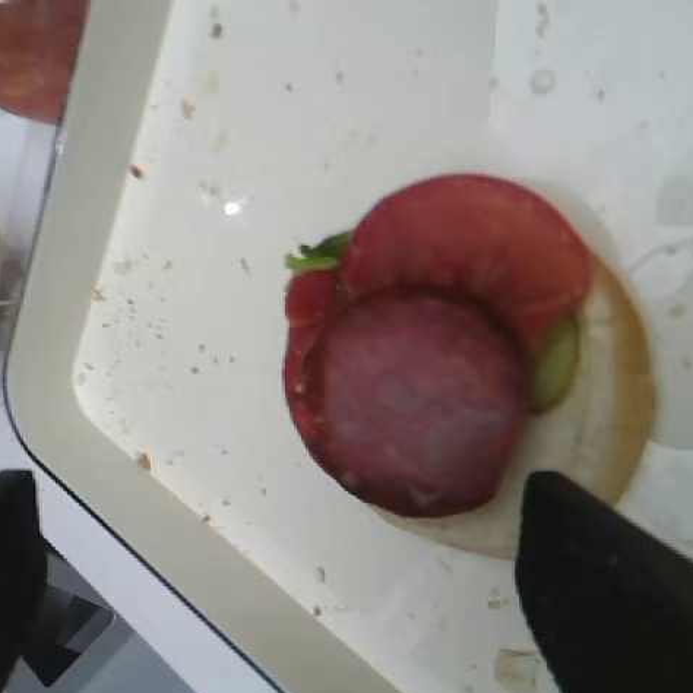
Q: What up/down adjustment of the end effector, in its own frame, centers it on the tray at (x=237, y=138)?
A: The TCP, moving up or down in the gripper frame to center on the tray at (x=237, y=138), needs to go 48 mm up.
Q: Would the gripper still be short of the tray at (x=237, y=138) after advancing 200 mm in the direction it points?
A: no
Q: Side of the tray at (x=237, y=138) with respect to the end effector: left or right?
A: To center on the tray at (x=237, y=138), the arm must translate left.
